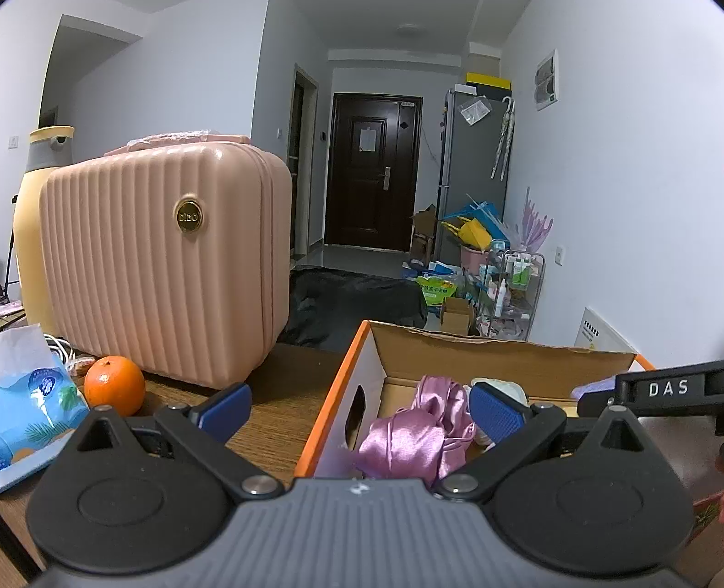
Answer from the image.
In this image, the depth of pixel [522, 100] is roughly 2.08 m.
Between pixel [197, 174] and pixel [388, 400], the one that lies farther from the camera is pixel [388, 400].
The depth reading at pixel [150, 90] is 2.18 m.
